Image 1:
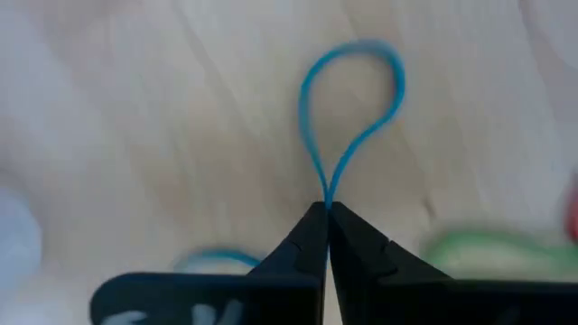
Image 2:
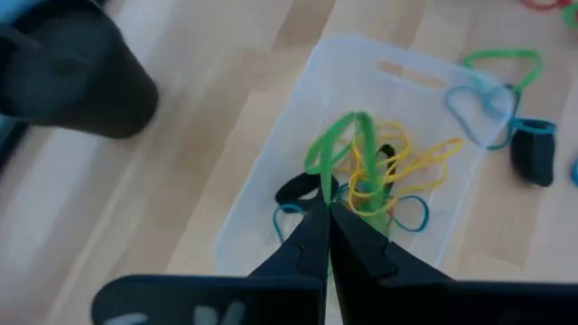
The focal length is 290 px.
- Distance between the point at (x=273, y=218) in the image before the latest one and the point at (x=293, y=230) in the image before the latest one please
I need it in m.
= 0.040
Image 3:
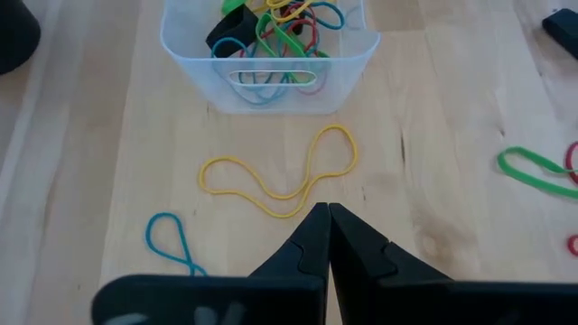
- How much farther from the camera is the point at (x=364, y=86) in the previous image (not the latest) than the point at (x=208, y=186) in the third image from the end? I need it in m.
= 0.177
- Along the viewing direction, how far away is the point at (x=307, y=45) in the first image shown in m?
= 0.102
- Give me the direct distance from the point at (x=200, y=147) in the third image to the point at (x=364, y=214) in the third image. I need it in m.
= 0.145
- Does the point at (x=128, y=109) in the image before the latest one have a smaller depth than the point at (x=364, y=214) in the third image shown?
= No
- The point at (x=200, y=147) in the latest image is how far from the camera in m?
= 0.247
